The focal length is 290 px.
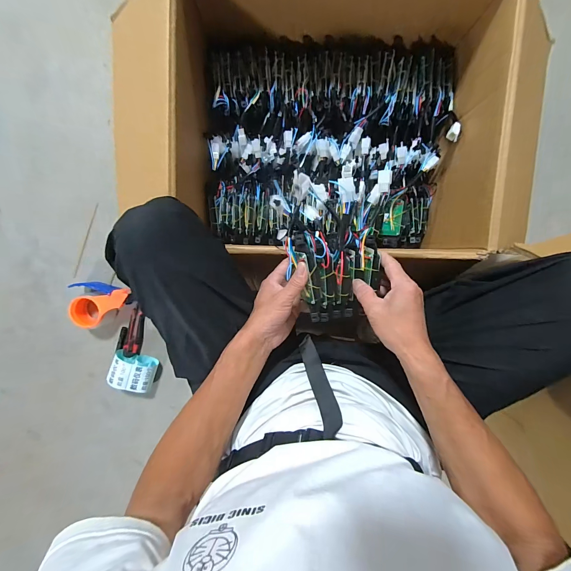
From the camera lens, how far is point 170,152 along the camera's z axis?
46.9 centimetres

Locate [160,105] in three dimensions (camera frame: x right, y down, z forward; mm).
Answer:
(-195, -281, 462)

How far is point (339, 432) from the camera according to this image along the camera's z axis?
1.162 feet

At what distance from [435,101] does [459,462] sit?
0.649m

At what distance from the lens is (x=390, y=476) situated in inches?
11.40

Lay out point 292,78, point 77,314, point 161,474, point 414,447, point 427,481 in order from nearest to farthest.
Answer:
point 427,481 → point 161,474 → point 414,447 → point 292,78 → point 77,314

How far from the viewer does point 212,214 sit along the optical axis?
0.639m

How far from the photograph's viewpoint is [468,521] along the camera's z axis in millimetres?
250

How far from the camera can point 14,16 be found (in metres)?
0.725

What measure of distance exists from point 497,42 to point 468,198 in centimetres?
23.9

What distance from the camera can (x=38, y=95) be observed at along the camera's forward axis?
2.345ft

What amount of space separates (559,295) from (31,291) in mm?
1135

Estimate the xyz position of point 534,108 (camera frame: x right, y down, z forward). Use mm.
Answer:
(476, -338, 559)

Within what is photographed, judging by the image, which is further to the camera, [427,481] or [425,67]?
[425,67]

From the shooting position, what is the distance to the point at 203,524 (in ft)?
0.799

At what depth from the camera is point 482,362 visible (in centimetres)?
36.5

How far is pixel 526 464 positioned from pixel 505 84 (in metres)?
0.706

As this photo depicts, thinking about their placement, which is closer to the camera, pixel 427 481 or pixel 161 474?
pixel 427 481

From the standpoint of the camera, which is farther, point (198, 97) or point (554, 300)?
point (198, 97)

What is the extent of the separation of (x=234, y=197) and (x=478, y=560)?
2.008ft

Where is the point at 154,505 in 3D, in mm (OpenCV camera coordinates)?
(-153, 258, 342)

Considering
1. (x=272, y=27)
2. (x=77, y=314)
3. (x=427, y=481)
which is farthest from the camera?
(x=77, y=314)

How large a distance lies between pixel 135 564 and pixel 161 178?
1.554 ft
